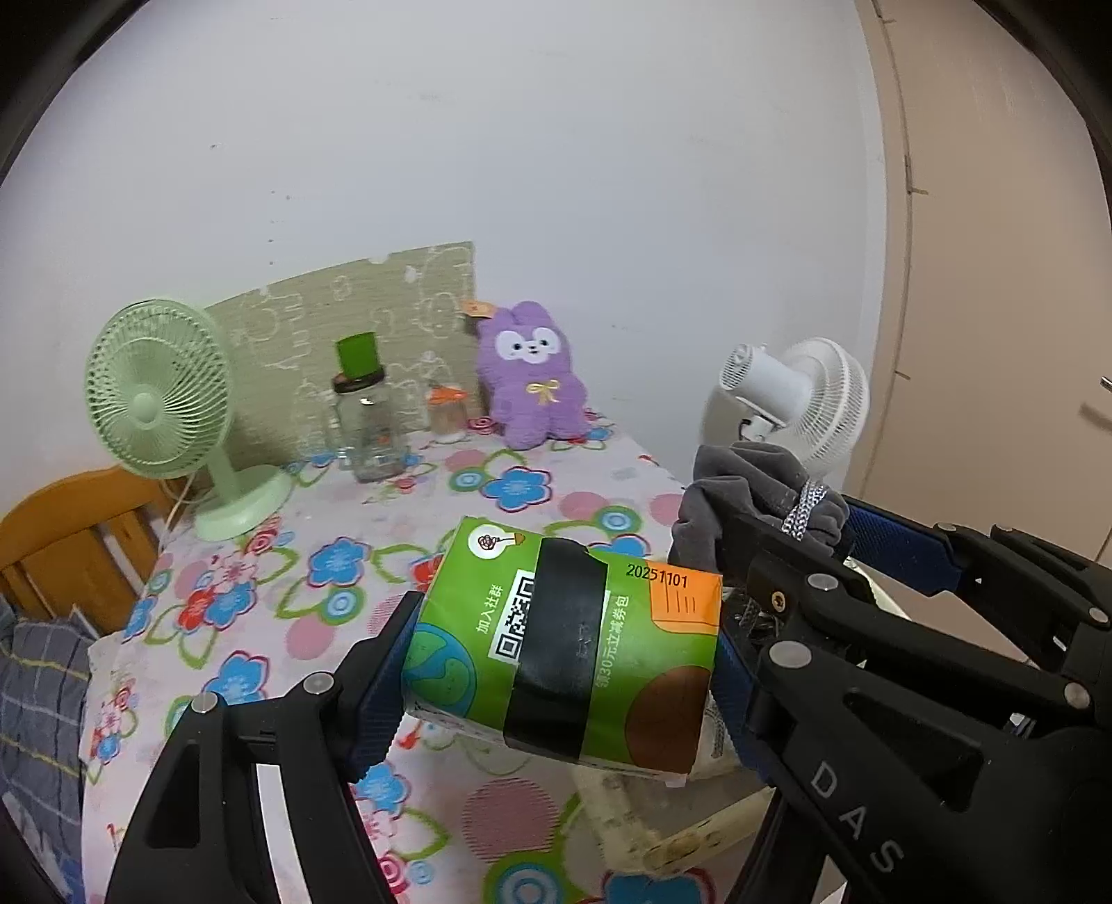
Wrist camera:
Q: pos of the purple plush rabbit relative to cam, x right, y forward, z up, in mm
A: (-51, 566, 168)
Q: xyz of the green pack relative to the camera, in mm, axes x right, y forward, z up.
A: (20, 91, -41)
